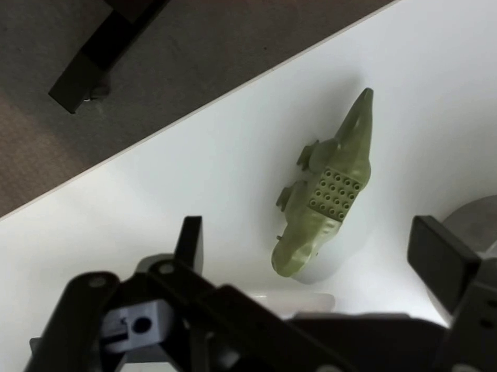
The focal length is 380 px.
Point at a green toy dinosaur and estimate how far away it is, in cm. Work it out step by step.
Position in the image: (316, 200)
Edges: (273, 267), (372, 106)
Apparent span = √((372 − 273)² + (267 − 106)²) = 189 px
Physical span ≈ 15.0 cm
Distance = focal length × physical span / apparent span = 380 × 15.0 / 189 = 30.2 cm
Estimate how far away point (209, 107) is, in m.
0.32
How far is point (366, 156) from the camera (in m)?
0.29
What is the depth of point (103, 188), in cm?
33.0
